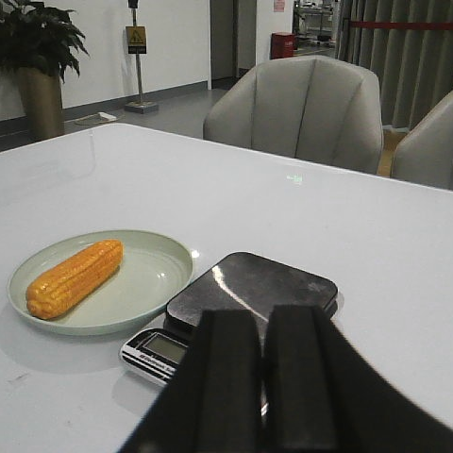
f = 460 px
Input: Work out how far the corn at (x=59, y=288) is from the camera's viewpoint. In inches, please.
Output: Roughly 18.3 inches.
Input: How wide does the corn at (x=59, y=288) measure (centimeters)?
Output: That'd be about 4.3 centimeters.
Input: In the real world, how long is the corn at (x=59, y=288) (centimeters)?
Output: Probably 12.5 centimeters.
